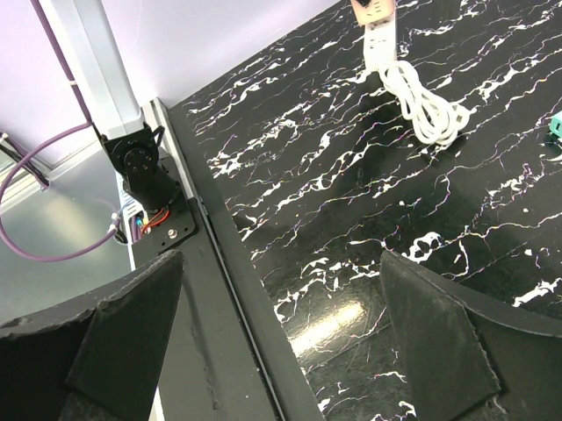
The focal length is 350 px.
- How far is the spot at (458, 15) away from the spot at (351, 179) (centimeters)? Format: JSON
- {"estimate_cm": 35.2}
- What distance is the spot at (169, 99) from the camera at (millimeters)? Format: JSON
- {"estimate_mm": 768}
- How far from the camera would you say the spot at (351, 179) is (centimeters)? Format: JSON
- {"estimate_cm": 45.7}
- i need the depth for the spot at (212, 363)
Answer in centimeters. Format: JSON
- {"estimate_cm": 38.9}
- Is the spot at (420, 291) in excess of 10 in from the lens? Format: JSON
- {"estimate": false}
